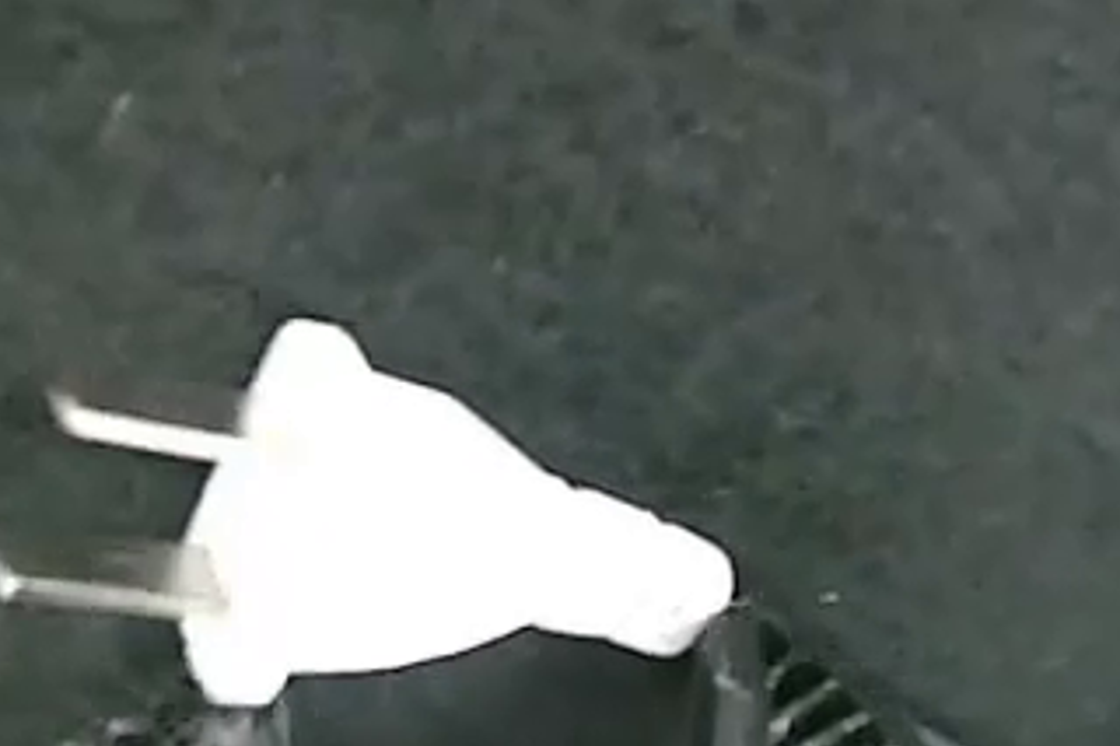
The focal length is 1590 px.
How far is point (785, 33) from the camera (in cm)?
9.9
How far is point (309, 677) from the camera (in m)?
0.119
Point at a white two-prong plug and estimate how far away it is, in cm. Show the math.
Location: (376, 530)
Opposite edges: (302, 678), (443, 392)
Apparent size = sqrt((443 - 302)^2 + (678 - 392)^2) = 319 px
Physical size: about 2.3 cm
Distance from the camera = focal length * physical size / apparent size = 1590 * 2.3 / 319 = 11.5 cm
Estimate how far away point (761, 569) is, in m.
0.118
